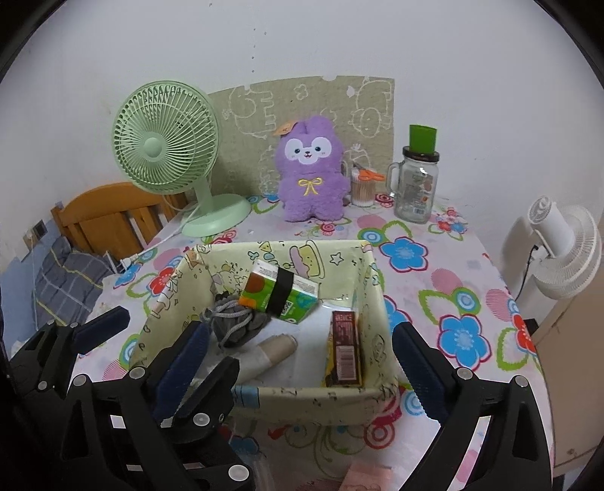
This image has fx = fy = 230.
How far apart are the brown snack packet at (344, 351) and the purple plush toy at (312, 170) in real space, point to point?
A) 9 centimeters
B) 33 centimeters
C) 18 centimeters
B) 33 centimeters
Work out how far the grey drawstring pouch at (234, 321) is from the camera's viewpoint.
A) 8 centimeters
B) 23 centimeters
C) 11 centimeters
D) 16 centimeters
B) 23 centimeters
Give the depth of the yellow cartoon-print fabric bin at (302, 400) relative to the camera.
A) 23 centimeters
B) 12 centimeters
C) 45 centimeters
B) 12 centimeters
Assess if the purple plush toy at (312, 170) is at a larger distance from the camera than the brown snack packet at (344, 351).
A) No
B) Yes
B) Yes
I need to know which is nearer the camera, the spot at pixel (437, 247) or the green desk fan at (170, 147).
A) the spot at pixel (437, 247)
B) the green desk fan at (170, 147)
B) the green desk fan at (170, 147)
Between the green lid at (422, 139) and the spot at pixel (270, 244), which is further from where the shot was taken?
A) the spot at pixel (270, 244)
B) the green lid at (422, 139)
B) the green lid at (422, 139)
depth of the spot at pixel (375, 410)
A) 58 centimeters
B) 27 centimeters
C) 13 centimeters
C) 13 centimeters
